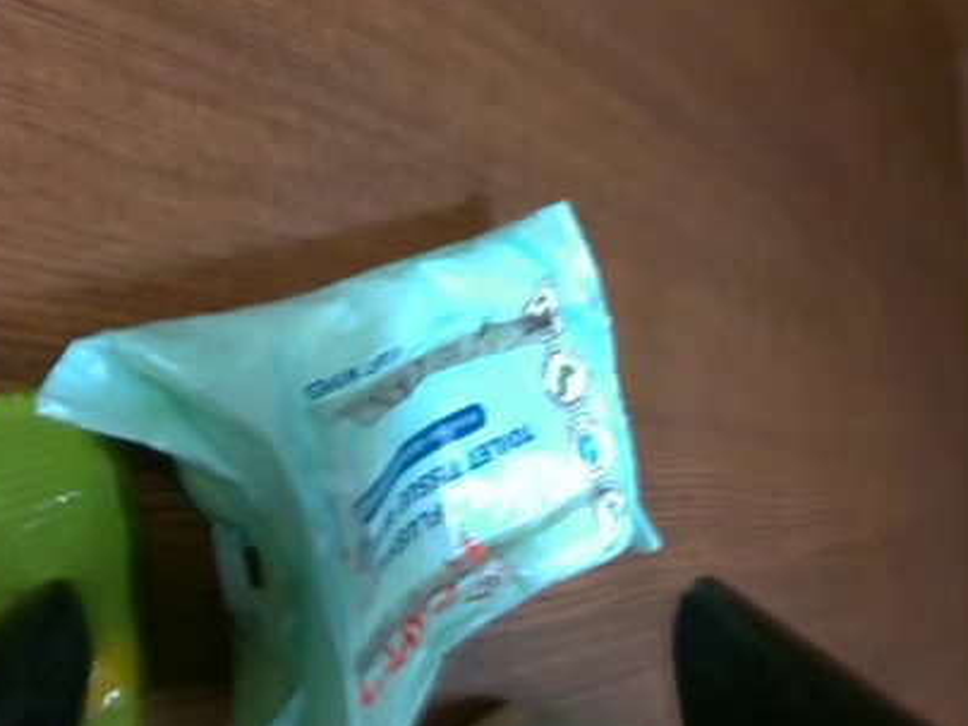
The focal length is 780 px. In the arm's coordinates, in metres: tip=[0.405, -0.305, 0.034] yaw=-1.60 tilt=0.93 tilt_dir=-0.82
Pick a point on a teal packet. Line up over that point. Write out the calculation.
Teal packet: at (384, 415)
Spot straight below the gripper: (184, 577)
Gap right in the picture ~ 0.017 m
Gap up in the picture ~ 0.027 m
Picture right, in the arm's axes = (cos(yaw), sin(yaw)) = (cos(-1.60), sin(-1.60)) = (-0.029, -1.000)
Picture up, in the arm's axes = (-sin(yaw), cos(yaw)) = (1.000, -0.029)
Move = gap right * picture right + gap up * picture up = 0.017 * (-0.029, -1.000) + 0.027 * (1.000, -0.029) = (0.027, -0.018) m
New position = tip + move = (0.405, -0.305) + (0.027, -0.018) = (0.432, -0.323) m
Length of the move = sqrt(0.027**2 + (-0.018)**2) = 0.032 m
Already lined up (within 0.02 m)? 0.032 >= 0.02, so no
